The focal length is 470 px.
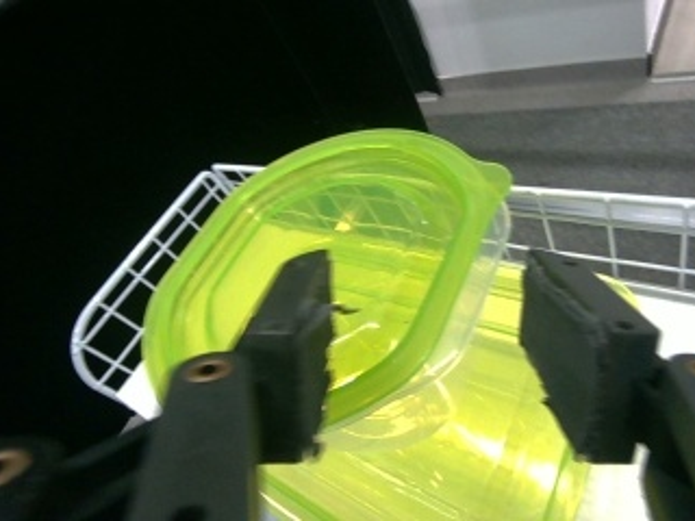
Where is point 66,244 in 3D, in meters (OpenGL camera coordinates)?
(-0.602, 0.035, -1.062)

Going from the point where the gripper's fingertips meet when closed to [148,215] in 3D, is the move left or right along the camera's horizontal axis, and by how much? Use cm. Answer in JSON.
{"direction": "left", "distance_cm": 49.0}

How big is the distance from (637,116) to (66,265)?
1.498 meters

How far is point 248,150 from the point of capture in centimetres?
131.0

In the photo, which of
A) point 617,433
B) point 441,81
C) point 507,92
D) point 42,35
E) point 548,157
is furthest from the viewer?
point 441,81

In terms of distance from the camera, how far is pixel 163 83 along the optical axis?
1.123m

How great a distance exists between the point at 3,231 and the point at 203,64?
1.860 feet

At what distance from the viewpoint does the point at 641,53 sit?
1387 mm

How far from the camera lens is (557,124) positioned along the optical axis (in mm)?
1378

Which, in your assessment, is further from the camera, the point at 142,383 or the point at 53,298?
the point at 53,298

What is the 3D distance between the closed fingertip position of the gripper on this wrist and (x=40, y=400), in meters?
1.238

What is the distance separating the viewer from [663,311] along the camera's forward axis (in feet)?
0.593

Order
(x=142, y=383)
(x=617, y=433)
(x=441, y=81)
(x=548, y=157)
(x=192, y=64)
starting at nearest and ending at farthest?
(x=617, y=433)
(x=142, y=383)
(x=192, y=64)
(x=548, y=157)
(x=441, y=81)

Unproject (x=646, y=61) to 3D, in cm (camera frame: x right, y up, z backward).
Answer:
(91.6, 61.0, -136.5)

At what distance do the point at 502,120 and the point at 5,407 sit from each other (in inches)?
59.83

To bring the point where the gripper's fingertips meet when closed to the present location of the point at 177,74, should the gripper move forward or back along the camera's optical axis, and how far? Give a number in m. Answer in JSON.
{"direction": "forward", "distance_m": 1.028}

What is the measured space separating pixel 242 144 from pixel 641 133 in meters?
1.083

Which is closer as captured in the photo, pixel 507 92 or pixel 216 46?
pixel 216 46

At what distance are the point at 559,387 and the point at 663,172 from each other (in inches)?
50.89

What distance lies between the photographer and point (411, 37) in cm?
164.5

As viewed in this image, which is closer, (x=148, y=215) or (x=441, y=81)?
(x=148, y=215)

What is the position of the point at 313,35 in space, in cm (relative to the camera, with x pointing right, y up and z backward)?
(-9.2, 63.1, -133.3)

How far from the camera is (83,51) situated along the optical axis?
1.000 m

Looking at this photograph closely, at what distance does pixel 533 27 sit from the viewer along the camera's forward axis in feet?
4.941

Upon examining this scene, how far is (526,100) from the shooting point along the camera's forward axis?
1519 millimetres

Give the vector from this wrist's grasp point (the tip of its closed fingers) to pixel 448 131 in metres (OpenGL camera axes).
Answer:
(0.332, 0.455, -1.494)

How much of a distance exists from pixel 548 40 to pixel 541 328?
1.727 metres
